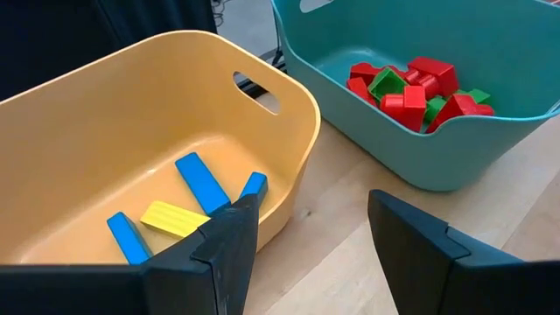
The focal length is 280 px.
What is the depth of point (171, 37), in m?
0.242
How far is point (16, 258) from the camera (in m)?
0.246
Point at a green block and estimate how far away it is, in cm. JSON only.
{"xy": [388, 84], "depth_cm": 30.5}
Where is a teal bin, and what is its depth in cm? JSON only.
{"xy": [494, 36], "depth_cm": 29.6}
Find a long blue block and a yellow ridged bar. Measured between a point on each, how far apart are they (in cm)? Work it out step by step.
Long blue block: pixel (211, 196), depth ≈ 26.3 cm
Yellow ridged bar: pixel (166, 218), depth ≈ 25.6 cm
Offset in the image plane ≈ 4.3 cm
Depth offset = 26.3 - 25.6 = 0.7 cm
Total distance = √(offset in the image plane² + depth offset²) = √(4.3² + 0.7²) = 4.4 cm
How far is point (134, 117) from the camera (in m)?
0.264
